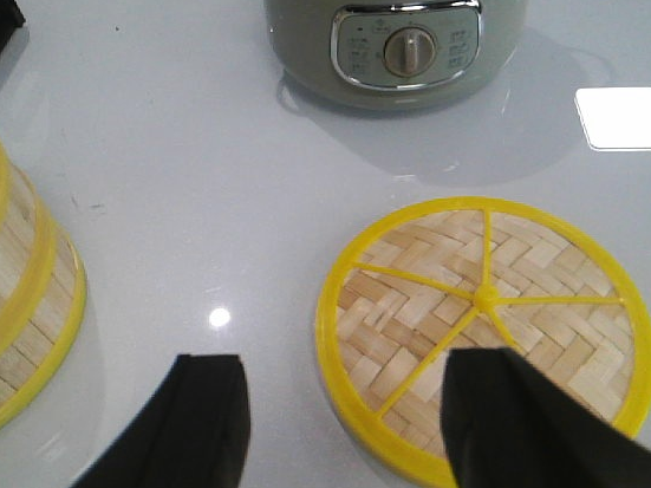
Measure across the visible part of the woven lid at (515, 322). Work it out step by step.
True span ≈ 21.9 cm
Opposite edges: (328, 386), (631, 283)
Span in the image = √((631 − 328)² + (386 − 283)²) = 320 px
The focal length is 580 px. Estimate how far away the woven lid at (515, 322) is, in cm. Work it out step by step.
Distance = focal length × true span ÷ span in the image = 580 × 21.9 ÷ 320 = 39.7 cm
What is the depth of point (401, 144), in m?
0.525
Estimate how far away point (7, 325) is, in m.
0.357
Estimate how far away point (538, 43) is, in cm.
60.5
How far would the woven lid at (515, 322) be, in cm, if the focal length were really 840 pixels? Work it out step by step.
Distance = focal length × true span ÷ span in the image = 840 × 21.9 ÷ 320 = 57.5 cm
